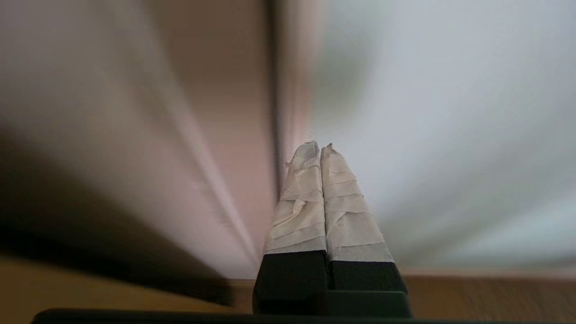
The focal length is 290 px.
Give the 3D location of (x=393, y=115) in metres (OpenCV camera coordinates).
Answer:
(0.080, -0.038, 0.221)

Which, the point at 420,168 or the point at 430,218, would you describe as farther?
the point at 430,218

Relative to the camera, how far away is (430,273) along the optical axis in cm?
78.0

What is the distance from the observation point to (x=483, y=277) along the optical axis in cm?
82.3

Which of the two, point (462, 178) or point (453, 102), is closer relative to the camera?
point (453, 102)

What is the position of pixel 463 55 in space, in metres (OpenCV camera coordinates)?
(0.104, -0.066, 0.171)

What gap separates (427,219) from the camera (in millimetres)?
425

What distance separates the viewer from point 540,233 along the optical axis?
47.6 cm

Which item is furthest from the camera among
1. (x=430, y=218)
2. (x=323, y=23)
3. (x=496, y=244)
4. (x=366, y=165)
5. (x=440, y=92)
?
(x=496, y=244)

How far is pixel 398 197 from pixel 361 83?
207mm

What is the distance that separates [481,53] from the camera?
0.170m

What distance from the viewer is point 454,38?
0.162 meters

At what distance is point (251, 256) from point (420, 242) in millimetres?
318

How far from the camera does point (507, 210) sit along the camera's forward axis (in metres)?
0.386

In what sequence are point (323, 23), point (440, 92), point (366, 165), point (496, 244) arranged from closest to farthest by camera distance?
point (323, 23), point (440, 92), point (366, 165), point (496, 244)

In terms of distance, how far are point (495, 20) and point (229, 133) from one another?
0.181m

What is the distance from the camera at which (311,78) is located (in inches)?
7.42

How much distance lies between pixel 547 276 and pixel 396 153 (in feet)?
2.919

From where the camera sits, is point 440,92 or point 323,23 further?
point 440,92

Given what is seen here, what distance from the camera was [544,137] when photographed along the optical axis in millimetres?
242

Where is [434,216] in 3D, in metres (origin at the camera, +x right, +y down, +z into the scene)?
(0.208, 0.071, 0.412)

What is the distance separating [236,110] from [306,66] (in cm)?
5.9

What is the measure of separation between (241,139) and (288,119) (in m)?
0.044
